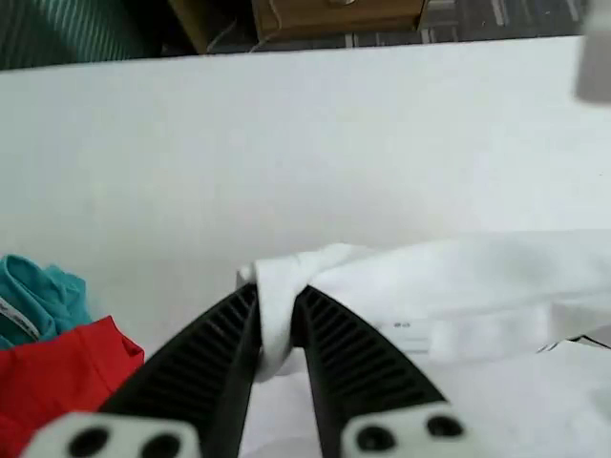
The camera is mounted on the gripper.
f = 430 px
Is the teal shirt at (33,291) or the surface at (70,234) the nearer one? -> The teal shirt at (33,291).
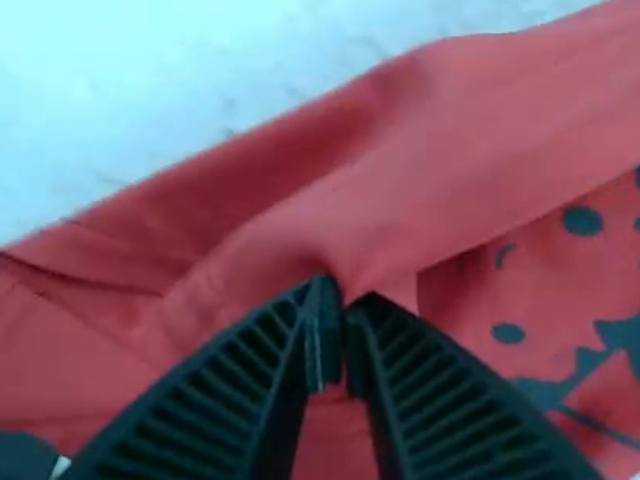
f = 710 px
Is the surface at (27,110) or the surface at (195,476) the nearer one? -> The surface at (195,476).
